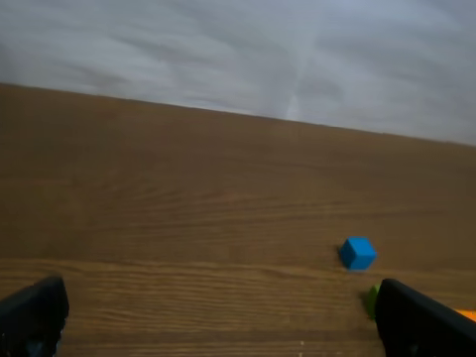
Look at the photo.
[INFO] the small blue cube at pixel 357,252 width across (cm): 4.0
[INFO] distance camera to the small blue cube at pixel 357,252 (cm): 36.1
